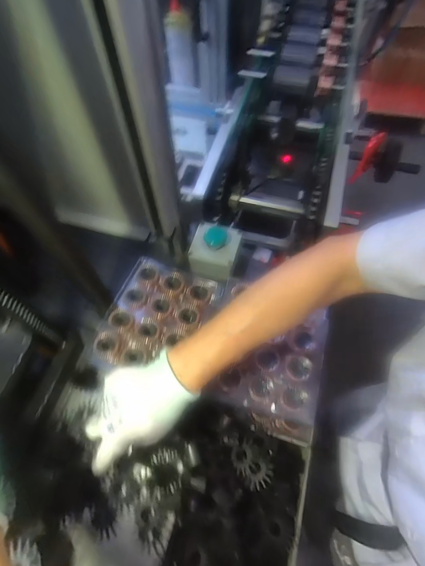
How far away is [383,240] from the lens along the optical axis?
0.299 meters

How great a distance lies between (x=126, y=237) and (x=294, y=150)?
0.489 metres

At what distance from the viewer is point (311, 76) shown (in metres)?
0.754

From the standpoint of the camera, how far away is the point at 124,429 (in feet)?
1.099

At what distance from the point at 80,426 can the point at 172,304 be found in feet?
0.720

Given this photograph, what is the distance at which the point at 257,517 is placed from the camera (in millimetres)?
415

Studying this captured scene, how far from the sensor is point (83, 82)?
38.5 centimetres

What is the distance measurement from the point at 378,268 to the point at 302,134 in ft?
2.068

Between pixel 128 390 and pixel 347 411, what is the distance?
0.504 meters

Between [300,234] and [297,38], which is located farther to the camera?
[297,38]

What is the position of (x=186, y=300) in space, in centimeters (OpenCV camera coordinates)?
(-4.2, 2.8, 50.3)

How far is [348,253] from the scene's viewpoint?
335 millimetres

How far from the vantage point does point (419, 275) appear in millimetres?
274

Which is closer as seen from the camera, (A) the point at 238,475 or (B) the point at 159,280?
(A) the point at 238,475

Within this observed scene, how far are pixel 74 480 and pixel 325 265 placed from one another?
1.414 ft

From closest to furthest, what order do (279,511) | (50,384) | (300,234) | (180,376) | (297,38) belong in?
(180,376) < (279,511) < (50,384) < (300,234) < (297,38)

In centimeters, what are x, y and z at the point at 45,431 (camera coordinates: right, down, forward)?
(-23.5, 20.9, 44.1)

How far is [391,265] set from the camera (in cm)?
29.0

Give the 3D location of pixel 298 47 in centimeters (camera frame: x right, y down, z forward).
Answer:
(20.2, -55.4, 74.9)

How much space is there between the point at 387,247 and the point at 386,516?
321mm

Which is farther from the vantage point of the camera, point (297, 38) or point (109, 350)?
point (297, 38)

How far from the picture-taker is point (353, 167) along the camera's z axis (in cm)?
77.1

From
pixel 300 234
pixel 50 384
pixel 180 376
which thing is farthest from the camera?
pixel 300 234
